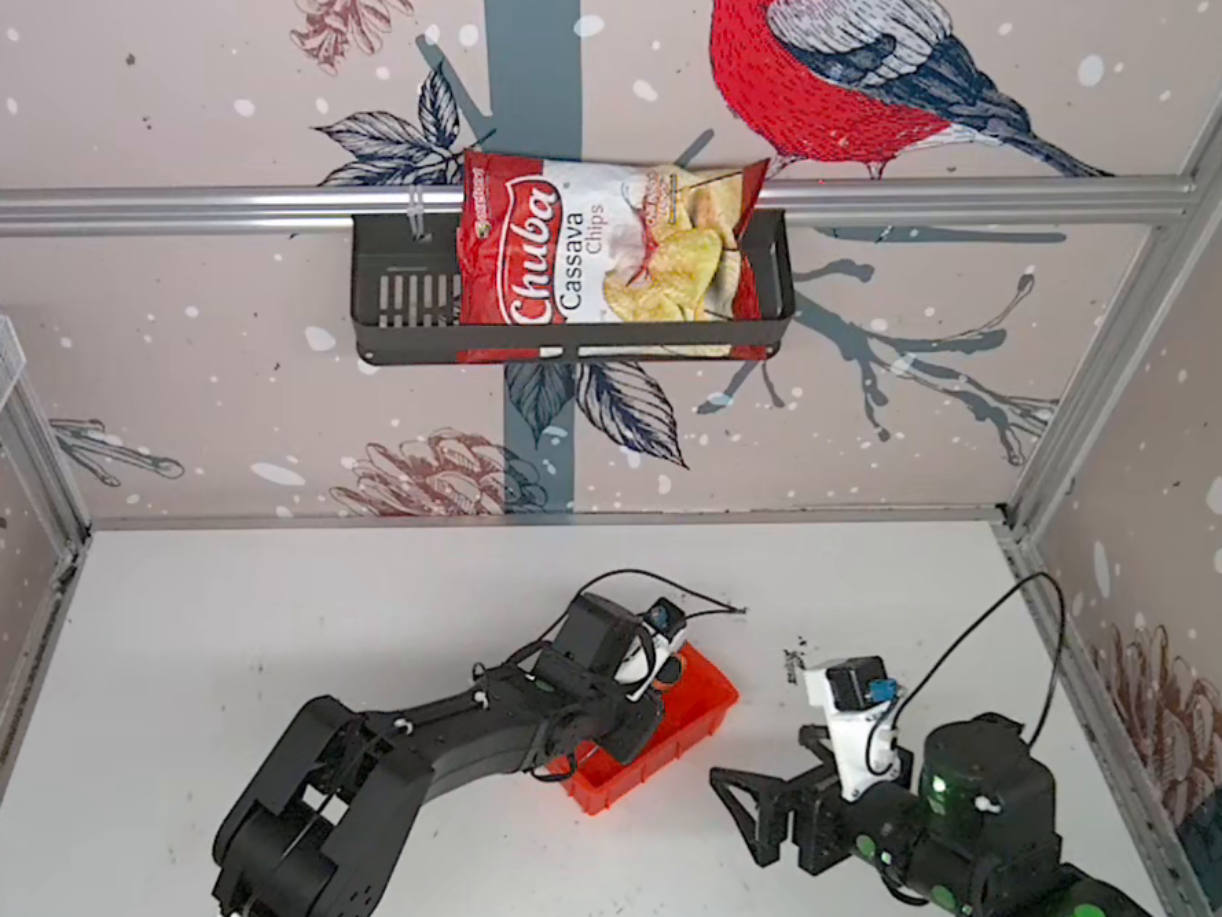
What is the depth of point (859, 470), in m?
1.231
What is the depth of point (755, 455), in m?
1.223
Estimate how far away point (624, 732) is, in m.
0.928
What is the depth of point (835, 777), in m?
0.676
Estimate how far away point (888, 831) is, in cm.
65.4
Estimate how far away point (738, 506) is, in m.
1.276
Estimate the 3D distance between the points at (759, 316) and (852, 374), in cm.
27.4
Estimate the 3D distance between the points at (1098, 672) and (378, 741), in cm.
92.2
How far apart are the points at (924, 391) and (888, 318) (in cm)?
11.7
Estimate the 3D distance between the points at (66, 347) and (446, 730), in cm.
71.1
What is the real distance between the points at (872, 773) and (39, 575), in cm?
100.1
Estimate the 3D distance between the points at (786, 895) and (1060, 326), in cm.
67.7
